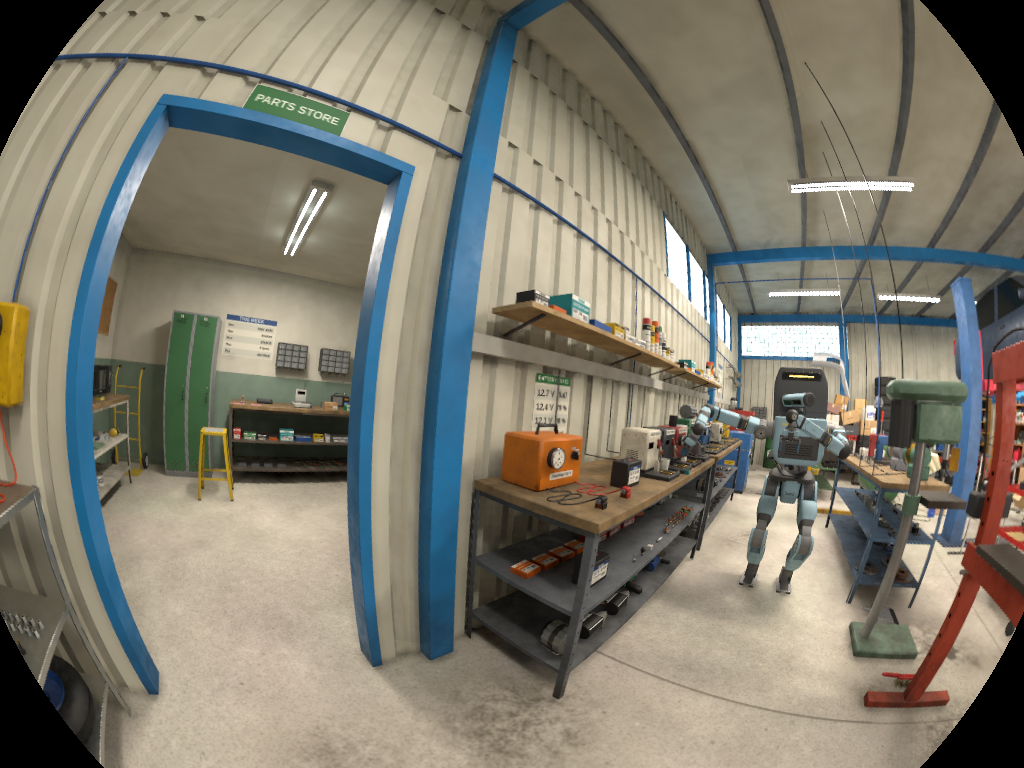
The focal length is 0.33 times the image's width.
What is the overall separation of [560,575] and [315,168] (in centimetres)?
262.9

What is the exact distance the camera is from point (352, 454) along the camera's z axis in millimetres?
1105

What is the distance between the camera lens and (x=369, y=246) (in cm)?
287.5

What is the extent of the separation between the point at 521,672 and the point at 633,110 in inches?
160.64

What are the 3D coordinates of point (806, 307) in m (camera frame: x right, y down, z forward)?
(7.079, -1.839, 5.796)

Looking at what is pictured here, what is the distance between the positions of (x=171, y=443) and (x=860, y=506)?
6802mm

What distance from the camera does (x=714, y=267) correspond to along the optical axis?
5.111 meters

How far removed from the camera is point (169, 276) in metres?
2.383

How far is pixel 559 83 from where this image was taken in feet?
6.034

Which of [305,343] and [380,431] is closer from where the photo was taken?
[380,431]

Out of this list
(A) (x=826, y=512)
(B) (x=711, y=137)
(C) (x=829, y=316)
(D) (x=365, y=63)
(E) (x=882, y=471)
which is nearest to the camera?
(D) (x=365, y=63)

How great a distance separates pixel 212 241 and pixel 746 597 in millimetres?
5647

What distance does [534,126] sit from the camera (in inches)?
63.91

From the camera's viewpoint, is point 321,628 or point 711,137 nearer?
point 321,628

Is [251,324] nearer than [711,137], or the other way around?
[711,137]

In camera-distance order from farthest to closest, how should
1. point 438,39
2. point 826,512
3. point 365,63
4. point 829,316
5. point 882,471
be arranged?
point 829,316 > point 826,512 > point 882,471 > point 438,39 > point 365,63

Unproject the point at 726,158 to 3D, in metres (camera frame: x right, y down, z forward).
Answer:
(2.257, -2.373, 2.488)

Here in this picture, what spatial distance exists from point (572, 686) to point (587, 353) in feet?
6.022

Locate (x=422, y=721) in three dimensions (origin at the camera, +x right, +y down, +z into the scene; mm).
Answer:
(-334, 1259, 776)

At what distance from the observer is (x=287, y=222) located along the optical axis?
223.7cm

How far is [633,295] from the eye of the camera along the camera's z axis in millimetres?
2516

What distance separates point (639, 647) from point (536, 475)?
115.4 cm

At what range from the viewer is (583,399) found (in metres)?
2.049
